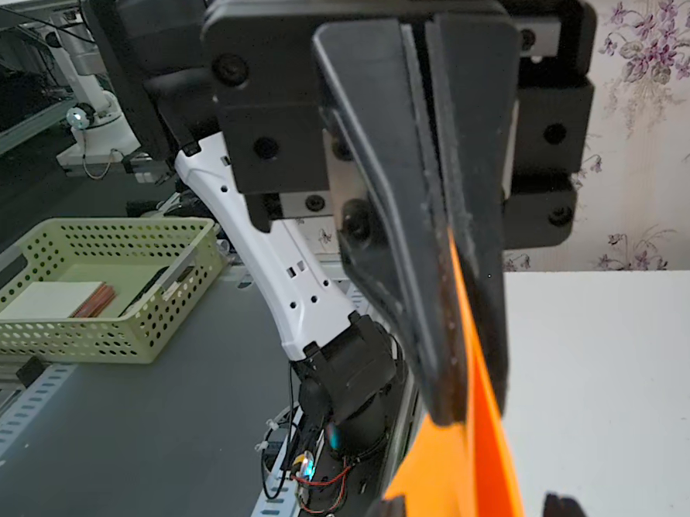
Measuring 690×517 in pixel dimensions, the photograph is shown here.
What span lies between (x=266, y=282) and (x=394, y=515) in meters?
0.406

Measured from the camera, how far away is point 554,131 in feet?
0.424

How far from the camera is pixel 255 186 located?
151 mm

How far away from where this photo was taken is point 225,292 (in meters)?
0.852

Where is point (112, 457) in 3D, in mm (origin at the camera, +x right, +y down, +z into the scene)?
(-243, 200, 658)

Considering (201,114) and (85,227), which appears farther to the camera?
(85,227)

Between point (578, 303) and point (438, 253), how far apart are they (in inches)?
24.81

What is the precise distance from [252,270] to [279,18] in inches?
14.72

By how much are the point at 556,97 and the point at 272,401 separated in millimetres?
588

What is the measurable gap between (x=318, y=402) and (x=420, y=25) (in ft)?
1.347

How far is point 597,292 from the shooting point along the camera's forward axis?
2.151ft

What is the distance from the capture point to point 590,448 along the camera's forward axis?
49.6 cm

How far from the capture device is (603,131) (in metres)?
0.631

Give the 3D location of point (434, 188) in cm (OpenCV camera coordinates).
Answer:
(1.7, -1.3, 9.8)

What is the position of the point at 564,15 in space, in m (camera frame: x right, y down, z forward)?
(0.053, -0.056, 0.117)

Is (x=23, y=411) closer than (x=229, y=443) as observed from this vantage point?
No

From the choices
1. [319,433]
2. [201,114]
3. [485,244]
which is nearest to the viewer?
[485,244]

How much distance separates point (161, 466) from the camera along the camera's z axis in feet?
2.063

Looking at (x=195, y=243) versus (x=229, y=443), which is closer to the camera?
(x=229, y=443)

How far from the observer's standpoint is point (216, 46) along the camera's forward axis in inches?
5.12

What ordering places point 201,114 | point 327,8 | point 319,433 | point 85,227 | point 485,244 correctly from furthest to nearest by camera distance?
point 85,227 → point 319,433 → point 201,114 → point 327,8 → point 485,244

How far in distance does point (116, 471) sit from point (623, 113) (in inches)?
27.88

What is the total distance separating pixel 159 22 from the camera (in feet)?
1.260
